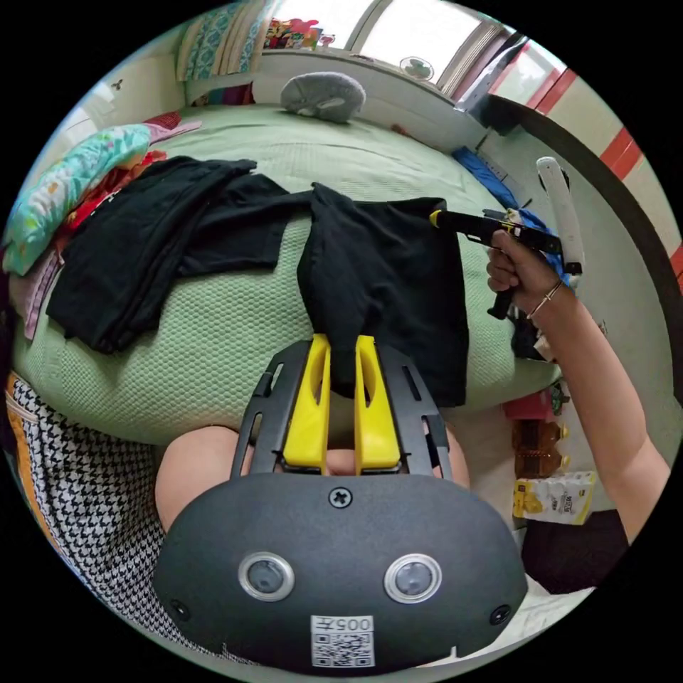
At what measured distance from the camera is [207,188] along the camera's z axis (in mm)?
206

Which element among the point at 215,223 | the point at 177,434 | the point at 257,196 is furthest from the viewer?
the point at 257,196

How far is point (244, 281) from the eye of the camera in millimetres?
239

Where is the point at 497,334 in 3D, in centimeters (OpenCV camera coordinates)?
(32.0, -2.3, 34.2)

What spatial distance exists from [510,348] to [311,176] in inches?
22.45

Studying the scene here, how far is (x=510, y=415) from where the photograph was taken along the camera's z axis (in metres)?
0.955

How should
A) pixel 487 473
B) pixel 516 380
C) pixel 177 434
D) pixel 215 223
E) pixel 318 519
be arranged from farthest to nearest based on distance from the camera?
pixel 487 473, pixel 516 380, pixel 215 223, pixel 177 434, pixel 318 519

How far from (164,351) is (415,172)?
85.0cm

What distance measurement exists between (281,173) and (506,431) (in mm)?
1627

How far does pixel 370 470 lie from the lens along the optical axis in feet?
0.200

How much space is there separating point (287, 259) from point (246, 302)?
8.7 centimetres

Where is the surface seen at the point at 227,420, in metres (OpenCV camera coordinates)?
(-0.137, 0.088, 0.202)

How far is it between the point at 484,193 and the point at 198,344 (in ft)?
4.962

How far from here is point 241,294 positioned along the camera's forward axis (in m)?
0.234

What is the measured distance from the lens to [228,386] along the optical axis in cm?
20.6

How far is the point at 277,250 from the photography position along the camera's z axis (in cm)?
25.9

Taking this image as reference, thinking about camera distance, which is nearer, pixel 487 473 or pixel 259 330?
pixel 259 330

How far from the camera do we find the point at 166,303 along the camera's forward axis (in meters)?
0.199

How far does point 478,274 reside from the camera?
38.7cm

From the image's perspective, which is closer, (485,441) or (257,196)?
(257,196)

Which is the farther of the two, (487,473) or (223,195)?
(487,473)

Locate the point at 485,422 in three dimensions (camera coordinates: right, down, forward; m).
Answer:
(0.816, 0.446, 0.922)

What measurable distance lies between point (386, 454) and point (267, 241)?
29.9cm
